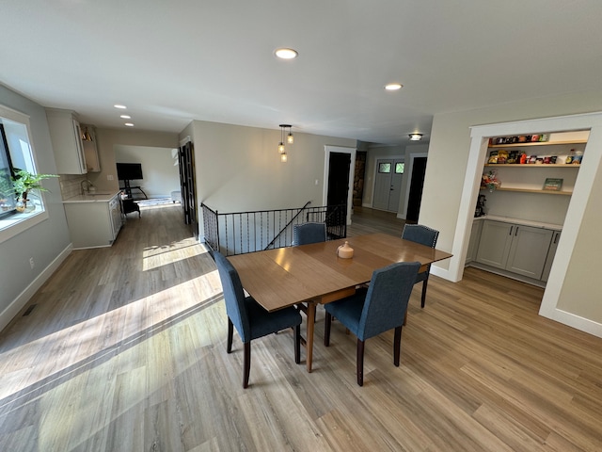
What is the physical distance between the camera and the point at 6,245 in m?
2.56

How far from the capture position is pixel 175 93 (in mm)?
2895

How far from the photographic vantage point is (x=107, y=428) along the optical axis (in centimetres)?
152

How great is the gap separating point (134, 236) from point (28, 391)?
13.7ft

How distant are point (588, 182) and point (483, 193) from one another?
1.81 m

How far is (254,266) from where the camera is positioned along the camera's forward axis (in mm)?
2100

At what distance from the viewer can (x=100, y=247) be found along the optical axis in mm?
4656

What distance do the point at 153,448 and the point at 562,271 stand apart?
406 cm

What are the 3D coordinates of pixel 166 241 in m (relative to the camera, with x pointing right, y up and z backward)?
(-2.88, -0.33, -5.21)

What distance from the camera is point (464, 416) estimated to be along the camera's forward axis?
166 centimetres

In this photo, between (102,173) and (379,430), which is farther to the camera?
(102,173)

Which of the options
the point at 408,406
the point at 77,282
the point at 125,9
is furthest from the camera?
the point at 77,282

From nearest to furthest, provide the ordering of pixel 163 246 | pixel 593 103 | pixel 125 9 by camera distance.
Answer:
1. pixel 125 9
2. pixel 593 103
3. pixel 163 246

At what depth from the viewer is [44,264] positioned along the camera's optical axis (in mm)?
3350

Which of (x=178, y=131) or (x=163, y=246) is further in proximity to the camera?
(x=178, y=131)

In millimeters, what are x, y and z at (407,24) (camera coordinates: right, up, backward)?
(608, 1150, -1390)

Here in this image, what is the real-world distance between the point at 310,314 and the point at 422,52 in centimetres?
205

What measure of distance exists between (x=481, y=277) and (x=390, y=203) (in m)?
5.67

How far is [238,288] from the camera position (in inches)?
64.5

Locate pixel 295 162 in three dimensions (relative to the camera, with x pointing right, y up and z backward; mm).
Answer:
(-130, 1589, -6105)

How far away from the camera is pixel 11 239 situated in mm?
2660

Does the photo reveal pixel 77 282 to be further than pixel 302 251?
Yes

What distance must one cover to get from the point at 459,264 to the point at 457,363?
1.87m
